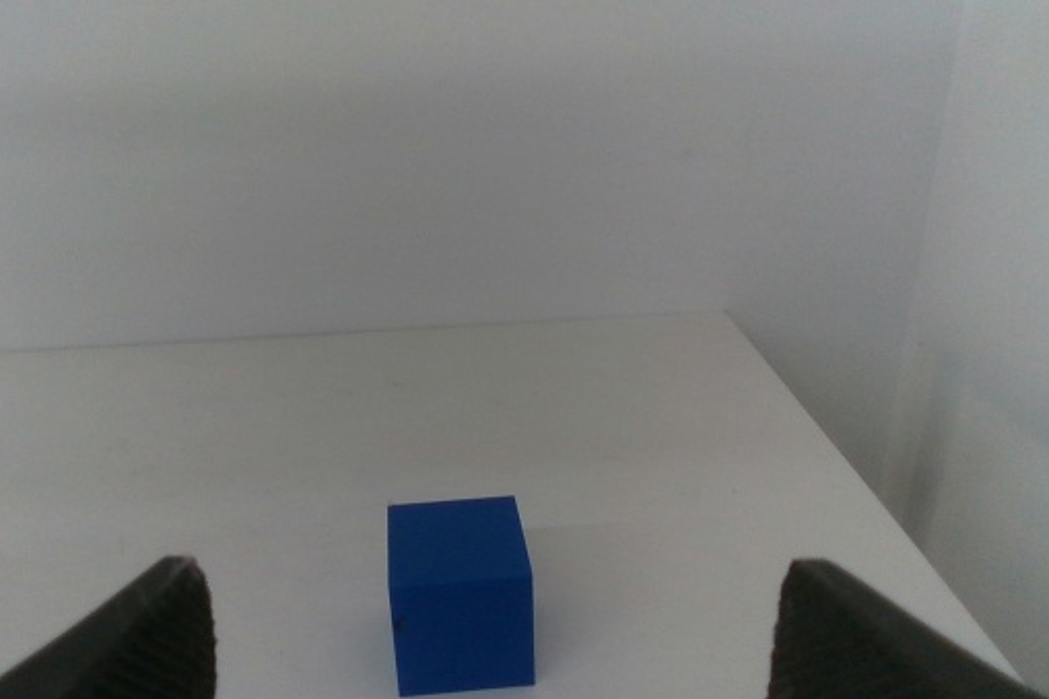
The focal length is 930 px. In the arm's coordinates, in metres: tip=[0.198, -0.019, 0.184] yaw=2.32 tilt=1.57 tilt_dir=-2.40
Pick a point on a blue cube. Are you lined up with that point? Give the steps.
Blue cube: at (458, 557)
Going straight down, the gripper lands: below the picture
Offset right in the picture ≈ -0.009 m
Offset up in the picture ≈ 0.184 m
Picture right, in the arm's axes = (cos(yaw), sin(yaw)) = (cos(2.32), sin(2.32)) = (-0.681, 0.732)
Picture up, in the arm's axes = (-sin(yaw), cos(yaw)) = (-0.732, -0.681)
Move = offset right * picture right + offset up * picture up = -0.009 * (-0.681, 0.732) + 0.184 * (-0.732, -0.681) = (-0.129, -0.132) m
Target = tip + move = (0.198, -0.019) + (-0.129, -0.132) = (0.069, -0.151) m
Distance to move = sqrt((-0.129)^2 + (-0.132)^2) = 0.185 m
Lined up (within 0.02 m)? 0.185 >= 0.02, so no
